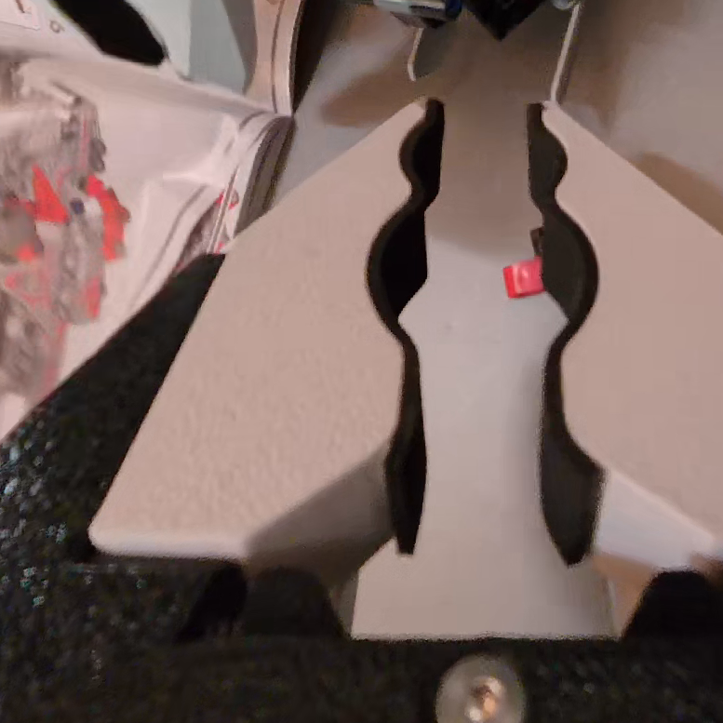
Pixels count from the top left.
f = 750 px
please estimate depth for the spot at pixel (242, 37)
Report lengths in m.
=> 0.160
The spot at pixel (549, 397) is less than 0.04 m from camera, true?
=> no
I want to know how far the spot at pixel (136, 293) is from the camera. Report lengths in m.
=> 0.231
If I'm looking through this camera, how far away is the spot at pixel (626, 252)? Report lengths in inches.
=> 3.6
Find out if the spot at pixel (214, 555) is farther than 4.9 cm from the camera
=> yes
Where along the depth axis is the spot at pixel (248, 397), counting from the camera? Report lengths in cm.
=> 8.2
